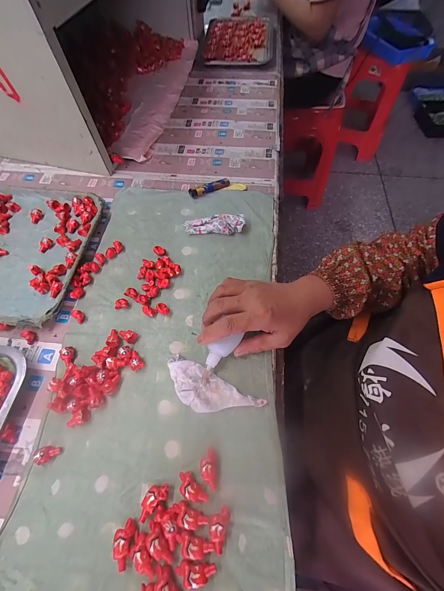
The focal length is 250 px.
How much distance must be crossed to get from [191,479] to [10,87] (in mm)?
623

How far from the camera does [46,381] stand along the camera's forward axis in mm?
333

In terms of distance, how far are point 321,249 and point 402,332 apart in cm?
111.7

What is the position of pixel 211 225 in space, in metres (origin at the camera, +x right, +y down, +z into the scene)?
(-0.017, -0.120, 0.425)

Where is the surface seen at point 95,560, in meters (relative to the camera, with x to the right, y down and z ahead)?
(-0.127, 0.267, 0.250)

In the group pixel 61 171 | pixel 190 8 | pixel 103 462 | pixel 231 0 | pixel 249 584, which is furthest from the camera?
pixel 231 0

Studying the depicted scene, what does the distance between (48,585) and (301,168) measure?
1688mm

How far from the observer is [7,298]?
0.38 meters

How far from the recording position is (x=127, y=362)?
334mm

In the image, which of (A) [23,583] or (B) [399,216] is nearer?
(A) [23,583]

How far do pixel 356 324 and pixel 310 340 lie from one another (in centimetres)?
7.7

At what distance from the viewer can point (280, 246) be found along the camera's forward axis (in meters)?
1.31

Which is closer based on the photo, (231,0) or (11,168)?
(11,168)

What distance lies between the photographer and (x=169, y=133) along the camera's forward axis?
56.6 centimetres

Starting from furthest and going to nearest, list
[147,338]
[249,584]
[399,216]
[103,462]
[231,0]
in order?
[399,216]
[231,0]
[147,338]
[103,462]
[249,584]

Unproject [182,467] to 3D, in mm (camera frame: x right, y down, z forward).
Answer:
(-45, 198, 286)

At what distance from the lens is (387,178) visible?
1465 mm

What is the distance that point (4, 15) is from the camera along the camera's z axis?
0.32 meters

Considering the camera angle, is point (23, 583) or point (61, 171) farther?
point (61, 171)

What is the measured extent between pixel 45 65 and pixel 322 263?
19.38 inches

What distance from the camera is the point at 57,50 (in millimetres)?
339

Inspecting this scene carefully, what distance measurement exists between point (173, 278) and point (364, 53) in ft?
4.40

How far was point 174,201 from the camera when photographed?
18.74 inches
